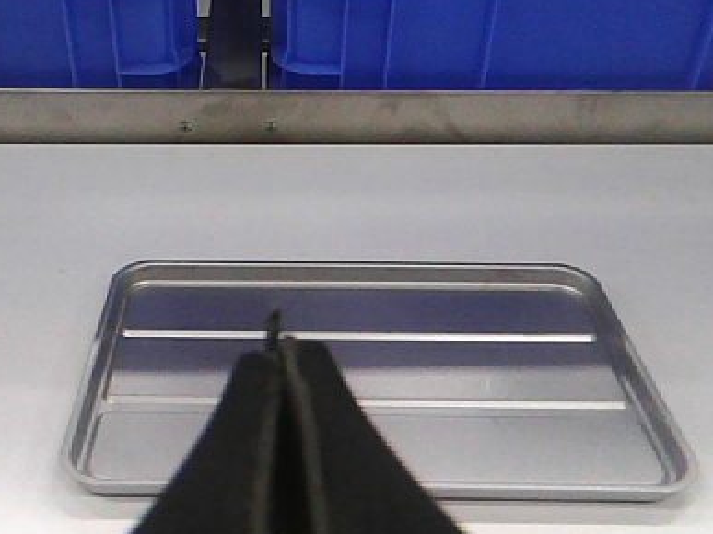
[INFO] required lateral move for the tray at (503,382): Right
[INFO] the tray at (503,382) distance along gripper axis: 22.8 cm
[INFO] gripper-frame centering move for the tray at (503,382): Right 9.8 cm and down 14.8 cm
